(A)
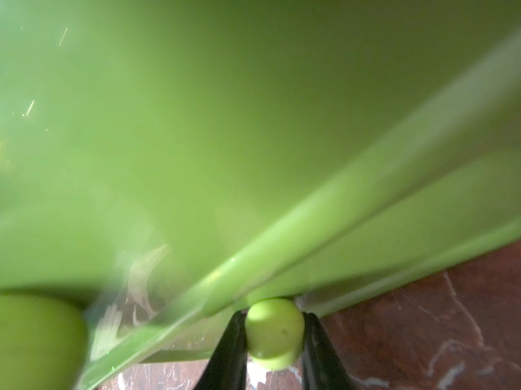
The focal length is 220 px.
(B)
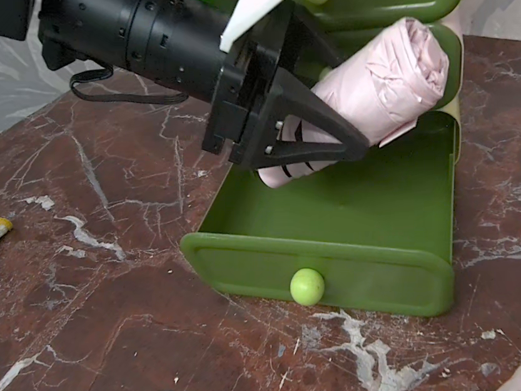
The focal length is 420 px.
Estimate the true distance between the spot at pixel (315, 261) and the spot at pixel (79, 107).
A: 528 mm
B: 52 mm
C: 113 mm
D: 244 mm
A

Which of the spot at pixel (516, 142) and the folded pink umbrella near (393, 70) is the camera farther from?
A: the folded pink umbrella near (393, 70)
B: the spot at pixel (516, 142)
B

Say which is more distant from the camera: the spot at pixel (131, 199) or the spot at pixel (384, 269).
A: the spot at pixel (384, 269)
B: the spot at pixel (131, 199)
B

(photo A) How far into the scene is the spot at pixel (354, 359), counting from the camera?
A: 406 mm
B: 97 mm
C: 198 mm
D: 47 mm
B

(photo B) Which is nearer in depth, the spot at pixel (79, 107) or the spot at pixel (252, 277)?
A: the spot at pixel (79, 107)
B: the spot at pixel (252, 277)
B

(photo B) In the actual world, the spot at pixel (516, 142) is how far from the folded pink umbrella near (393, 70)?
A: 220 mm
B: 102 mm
A

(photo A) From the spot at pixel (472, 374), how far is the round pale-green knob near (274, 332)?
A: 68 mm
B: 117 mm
A

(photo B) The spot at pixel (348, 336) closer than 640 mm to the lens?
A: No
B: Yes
B

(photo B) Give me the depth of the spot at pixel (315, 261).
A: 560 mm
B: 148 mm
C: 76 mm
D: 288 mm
D

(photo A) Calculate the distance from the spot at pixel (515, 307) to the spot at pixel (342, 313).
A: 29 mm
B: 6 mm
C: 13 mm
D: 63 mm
D

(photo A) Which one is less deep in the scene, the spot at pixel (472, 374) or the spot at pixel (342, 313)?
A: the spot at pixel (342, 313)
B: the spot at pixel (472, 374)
B

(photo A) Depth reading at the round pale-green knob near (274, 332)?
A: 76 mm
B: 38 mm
A

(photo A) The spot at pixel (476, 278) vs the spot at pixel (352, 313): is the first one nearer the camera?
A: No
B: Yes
B

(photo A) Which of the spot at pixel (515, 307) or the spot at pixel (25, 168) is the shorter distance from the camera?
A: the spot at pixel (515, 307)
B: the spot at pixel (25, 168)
B

